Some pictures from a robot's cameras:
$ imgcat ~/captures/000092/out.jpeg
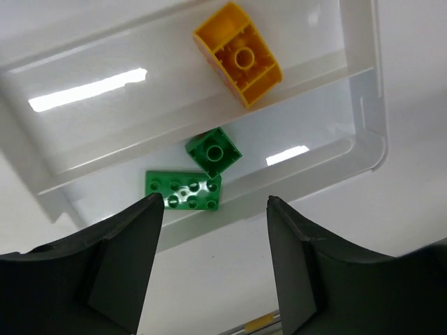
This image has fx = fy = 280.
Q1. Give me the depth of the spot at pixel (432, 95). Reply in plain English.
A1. It's roughly 10.4 inches from the lens.

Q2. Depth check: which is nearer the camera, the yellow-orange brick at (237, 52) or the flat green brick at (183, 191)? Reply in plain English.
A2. The yellow-orange brick is closer to the camera.

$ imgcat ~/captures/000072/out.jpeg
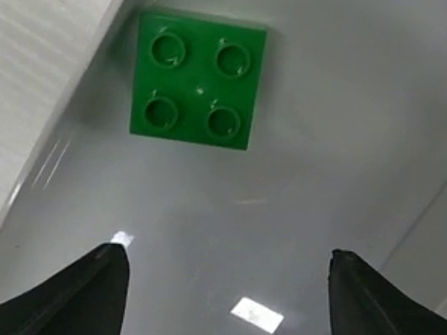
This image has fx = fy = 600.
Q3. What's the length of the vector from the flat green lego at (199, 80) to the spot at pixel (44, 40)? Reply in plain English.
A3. The distance is about 2.0 inches.

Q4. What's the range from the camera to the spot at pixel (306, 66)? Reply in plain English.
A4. Roughly 6.8 inches from the viewpoint.

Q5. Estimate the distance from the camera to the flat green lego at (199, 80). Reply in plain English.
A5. That's 6.0 inches.

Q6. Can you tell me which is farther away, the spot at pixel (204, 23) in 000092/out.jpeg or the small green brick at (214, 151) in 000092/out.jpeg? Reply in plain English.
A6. The farther one is the small green brick at (214, 151) in 000092/out.jpeg.

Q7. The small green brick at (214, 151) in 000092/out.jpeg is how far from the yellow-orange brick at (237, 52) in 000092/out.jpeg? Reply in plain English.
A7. Around 3.0 inches, point to point.

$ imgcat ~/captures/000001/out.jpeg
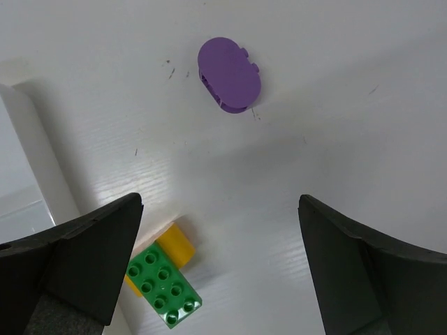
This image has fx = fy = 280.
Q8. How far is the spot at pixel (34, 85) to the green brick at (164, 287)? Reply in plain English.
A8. Looks like 8.4 inches.

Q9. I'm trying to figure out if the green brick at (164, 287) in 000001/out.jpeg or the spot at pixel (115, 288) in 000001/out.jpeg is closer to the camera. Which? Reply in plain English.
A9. The spot at pixel (115, 288) in 000001/out.jpeg, it seems.

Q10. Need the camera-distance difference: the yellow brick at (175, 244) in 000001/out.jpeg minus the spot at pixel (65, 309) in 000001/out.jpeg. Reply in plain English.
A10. The yellow brick at (175, 244) in 000001/out.jpeg is farther by 5.7 inches.

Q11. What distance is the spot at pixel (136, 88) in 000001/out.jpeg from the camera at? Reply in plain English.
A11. 10.0 inches from the camera.

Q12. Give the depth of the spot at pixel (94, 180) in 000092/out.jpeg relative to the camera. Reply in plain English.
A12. About 8.8 inches.

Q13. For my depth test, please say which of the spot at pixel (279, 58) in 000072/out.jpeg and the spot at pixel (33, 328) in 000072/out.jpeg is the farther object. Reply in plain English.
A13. The spot at pixel (279, 58) in 000072/out.jpeg is the farther one.

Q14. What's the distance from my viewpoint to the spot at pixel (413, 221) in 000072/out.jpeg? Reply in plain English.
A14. About 7.3 inches from the camera.

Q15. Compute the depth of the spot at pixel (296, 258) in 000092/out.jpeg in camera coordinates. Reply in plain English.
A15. 3.4 inches from the camera.

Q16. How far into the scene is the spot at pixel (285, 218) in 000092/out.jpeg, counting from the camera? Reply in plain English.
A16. Estimated at 4.1 inches.

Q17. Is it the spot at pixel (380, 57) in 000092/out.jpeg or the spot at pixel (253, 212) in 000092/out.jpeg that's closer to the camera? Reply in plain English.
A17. It looks like the spot at pixel (380, 57) in 000092/out.jpeg is nearer.

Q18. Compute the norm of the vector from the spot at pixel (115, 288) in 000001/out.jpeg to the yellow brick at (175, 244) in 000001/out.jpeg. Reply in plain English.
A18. It's about 4.3 inches.

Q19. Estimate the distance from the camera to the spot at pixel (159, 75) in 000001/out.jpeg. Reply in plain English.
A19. I'd estimate 10.0 inches.

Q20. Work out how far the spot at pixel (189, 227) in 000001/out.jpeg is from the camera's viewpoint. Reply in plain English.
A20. Maybe 10.2 inches.

